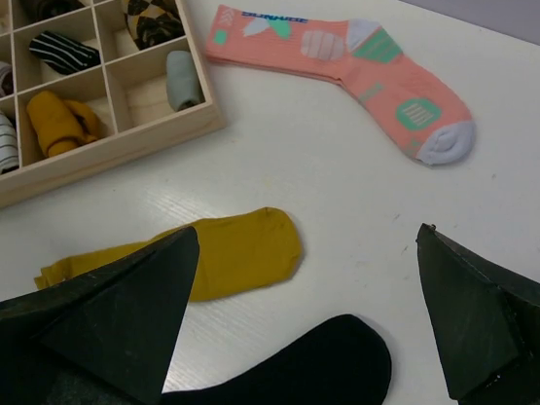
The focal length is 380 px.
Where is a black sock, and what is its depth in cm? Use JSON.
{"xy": [65, 55], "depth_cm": 49.4}
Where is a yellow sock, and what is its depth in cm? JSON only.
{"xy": [249, 251], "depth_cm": 40.3}
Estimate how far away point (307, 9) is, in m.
0.539
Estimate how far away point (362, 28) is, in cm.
49.0
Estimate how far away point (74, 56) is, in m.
0.492
